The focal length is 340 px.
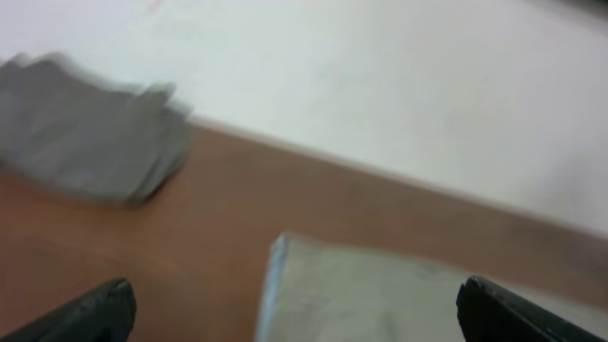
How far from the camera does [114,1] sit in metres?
0.494

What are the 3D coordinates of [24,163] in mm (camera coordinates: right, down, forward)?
(-284, -8, 339)

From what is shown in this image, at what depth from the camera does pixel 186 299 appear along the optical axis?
0.295 metres

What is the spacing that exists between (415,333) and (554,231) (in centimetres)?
58.4

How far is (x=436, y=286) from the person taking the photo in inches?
16.92

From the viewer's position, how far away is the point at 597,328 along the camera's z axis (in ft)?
1.547

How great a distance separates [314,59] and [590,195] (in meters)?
0.645

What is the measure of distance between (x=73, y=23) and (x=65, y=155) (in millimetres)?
261

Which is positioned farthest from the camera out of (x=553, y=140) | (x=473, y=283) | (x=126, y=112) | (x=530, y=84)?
(x=553, y=140)

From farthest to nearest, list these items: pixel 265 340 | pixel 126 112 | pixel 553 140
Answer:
pixel 553 140, pixel 126 112, pixel 265 340

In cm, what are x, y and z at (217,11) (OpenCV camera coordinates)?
(-12.9, -23.9, 50.9)

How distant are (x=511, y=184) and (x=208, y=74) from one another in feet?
2.012

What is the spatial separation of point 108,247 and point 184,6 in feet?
1.204

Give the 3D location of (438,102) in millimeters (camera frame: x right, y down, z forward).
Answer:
(233, -118, 598)

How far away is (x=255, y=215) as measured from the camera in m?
0.434

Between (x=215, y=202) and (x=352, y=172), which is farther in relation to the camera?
(x=352, y=172)

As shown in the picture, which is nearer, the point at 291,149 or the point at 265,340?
the point at 265,340

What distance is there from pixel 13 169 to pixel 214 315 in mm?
254

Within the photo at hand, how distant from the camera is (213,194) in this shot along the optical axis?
442 mm

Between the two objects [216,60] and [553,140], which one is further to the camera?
[553,140]

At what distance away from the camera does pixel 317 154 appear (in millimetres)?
633

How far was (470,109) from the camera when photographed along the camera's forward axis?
1.994ft

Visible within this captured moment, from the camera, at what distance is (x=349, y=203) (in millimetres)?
544
